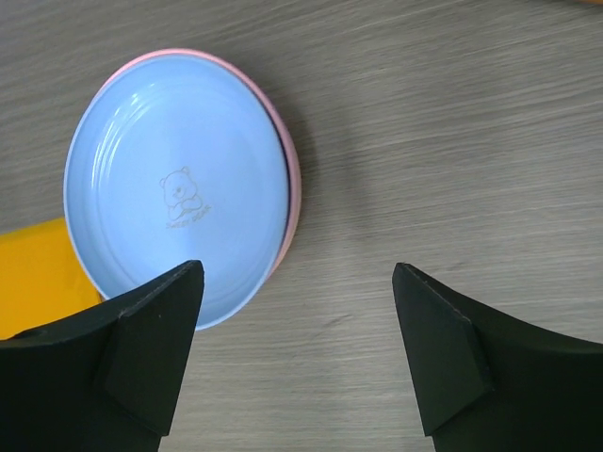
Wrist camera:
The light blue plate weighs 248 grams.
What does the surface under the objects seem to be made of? It seems to be made of wood or a wood-look laminate.
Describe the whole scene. A light blue plate with a small bear drawing sits on top of a pink one, on a grey-brown surface with a wood grain. Something flat and yellow-orange is at the left edge, partly covered by the plates. Two black gripper fingers reach in from the bottom corners.
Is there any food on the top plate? No, it's empty.
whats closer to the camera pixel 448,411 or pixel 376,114 Pixel 448,411, it seems.
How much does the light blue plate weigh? 248 grams
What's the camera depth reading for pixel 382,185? Around 28.4 centimetres.
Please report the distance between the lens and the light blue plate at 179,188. Depth: 30.3 centimetres.
